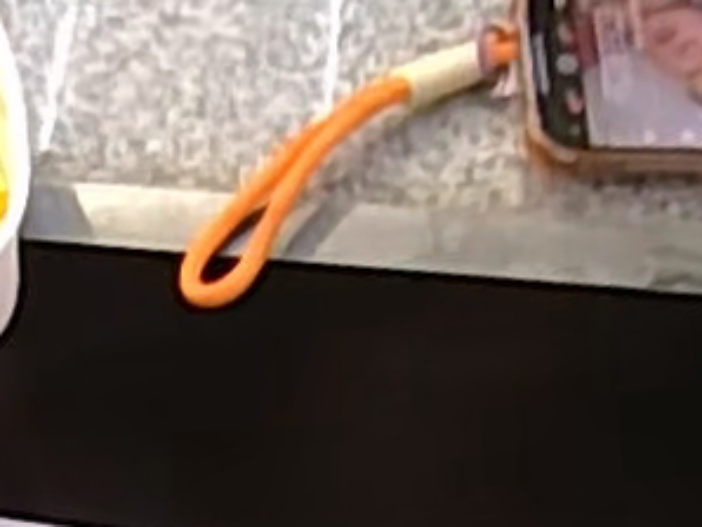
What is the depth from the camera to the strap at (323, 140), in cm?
52.9
